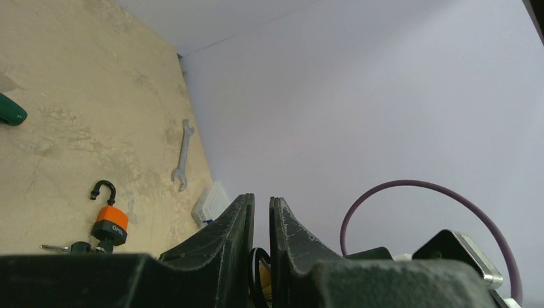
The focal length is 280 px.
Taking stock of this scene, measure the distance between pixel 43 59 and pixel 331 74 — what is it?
25.26 inches

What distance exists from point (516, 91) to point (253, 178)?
72.4 centimetres

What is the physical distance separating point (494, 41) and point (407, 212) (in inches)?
19.58

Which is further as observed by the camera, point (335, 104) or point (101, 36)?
point (335, 104)

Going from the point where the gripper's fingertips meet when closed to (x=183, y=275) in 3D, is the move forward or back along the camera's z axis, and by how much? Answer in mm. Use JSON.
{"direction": "back", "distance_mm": 107}

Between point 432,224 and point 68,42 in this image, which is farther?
point 432,224

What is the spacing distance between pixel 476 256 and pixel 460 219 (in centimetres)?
61.9

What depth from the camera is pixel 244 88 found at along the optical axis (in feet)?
2.75

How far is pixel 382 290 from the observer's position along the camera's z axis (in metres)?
0.03

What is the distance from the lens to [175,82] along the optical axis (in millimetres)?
754

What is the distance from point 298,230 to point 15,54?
0.44 meters

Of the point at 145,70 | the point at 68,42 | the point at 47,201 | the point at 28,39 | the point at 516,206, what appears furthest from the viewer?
the point at 516,206

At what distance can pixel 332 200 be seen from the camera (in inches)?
30.20

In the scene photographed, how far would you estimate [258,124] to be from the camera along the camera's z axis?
2.699 feet

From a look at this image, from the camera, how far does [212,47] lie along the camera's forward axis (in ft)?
2.85

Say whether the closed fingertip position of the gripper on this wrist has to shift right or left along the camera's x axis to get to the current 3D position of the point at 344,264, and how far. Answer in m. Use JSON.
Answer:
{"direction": "right", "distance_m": 0.016}

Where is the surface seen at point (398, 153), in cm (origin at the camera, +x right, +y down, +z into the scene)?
(32.9, -0.9, 73.9)

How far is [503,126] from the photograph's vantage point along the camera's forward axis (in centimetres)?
69.0

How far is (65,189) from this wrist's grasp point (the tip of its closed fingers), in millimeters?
328

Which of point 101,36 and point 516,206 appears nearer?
point 101,36

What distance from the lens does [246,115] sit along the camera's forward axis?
83.2 centimetres

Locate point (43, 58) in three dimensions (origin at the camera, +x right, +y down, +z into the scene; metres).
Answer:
(-0.319, -0.135, 0.374)

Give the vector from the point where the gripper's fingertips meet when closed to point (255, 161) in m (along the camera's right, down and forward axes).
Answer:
(-0.053, -0.009, 0.669)

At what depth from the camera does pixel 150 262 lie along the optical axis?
3.3cm

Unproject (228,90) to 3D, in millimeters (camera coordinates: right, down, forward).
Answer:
(-147, -204, 848)

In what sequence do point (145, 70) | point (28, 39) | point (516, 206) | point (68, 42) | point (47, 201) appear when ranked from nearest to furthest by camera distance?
point (47, 201), point (28, 39), point (68, 42), point (145, 70), point (516, 206)

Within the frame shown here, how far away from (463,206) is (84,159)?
2.705 ft
